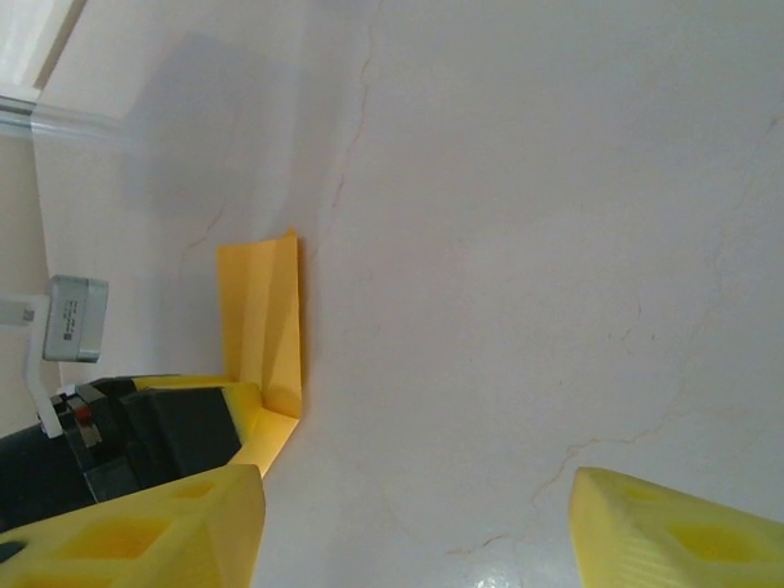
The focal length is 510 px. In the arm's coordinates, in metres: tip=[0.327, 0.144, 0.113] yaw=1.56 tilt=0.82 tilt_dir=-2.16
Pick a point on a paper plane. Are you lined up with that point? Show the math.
Paper plane: pixel (258, 310)
Where the gripper would land if lowered straight down: (619, 398)
Offset right in the picture ≈ -0.219 m
Offset up in the picture ≈ 0.022 m
Picture right, in the arm's axes = (cos(yaw), sin(yaw)) = (cos(1.56), sin(1.56)) = (0.011, 1.000)
Picture up, in the arm's axes = (-sin(yaw), cos(yaw)) = (-1.000, 0.011)
Move = offset right × picture right + offset up × picture up = -0.219 × (0.011, 1.000) + 0.022 × (-1.000, 0.011) = (-0.024, -0.219) m
Goal = tip + move = (0.327, 0.144) + (-0.024, -0.219) = (0.303, -0.075) m
Length of the move = √((-0.024)² + (-0.219)²) = 0.220 m
Lined up (within 0.02 m)? 0.220 ≥ 0.02, so no
